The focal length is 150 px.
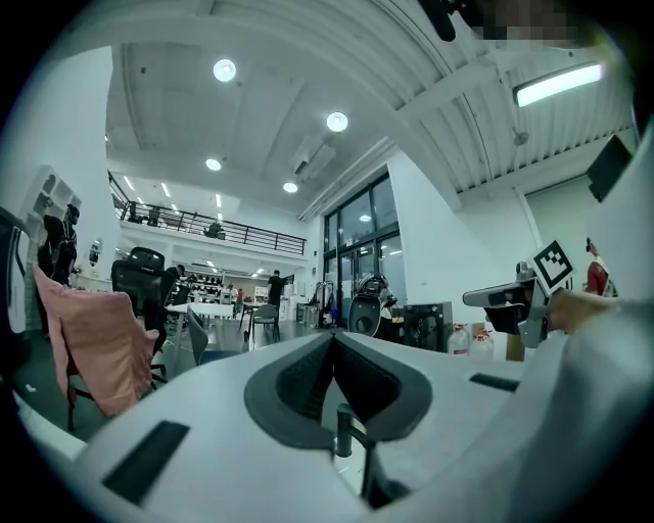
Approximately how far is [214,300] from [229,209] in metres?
3.73

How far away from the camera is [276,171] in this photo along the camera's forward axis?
16.971ft

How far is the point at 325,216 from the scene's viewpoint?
639.3 centimetres

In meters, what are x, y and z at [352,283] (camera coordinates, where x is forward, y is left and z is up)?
(4.526, -0.693, -0.715)

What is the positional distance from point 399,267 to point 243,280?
578.7 cm

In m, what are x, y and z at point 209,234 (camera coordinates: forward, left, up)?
(4.850, 4.384, 0.928)

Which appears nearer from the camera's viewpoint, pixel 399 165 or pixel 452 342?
pixel 452 342

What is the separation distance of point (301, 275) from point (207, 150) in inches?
236.58

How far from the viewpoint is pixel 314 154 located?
4.19 metres

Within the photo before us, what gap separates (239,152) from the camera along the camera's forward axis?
167.18 inches

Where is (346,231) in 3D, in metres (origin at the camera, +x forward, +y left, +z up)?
(5.240, -0.627, 0.973)

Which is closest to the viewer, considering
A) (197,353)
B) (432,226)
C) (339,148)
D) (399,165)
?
(197,353)

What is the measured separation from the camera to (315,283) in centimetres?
564.7

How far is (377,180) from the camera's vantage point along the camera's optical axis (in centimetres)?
426.2

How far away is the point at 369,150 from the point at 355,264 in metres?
3.27

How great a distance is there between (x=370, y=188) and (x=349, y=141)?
1.60 metres

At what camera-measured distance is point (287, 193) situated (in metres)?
6.27

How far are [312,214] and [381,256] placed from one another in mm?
3806

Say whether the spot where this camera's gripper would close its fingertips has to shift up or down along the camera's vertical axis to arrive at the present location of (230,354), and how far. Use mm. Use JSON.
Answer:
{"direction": "down", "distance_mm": 714}

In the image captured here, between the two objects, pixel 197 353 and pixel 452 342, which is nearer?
pixel 197 353

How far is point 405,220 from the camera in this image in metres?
3.03

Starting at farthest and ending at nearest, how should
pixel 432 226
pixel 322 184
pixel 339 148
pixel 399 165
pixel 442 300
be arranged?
1. pixel 322 184
2. pixel 339 148
3. pixel 399 165
4. pixel 432 226
5. pixel 442 300

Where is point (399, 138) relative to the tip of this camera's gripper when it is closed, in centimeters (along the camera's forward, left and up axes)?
(102.9, -64.2, 117.7)

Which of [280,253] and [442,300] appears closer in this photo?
[442,300]

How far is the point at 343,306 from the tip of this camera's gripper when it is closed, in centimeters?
481.3

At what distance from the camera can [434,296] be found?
7.604 feet

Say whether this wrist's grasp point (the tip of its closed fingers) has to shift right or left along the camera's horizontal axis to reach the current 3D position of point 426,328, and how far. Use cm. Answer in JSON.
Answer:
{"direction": "right", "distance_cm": 125.5}
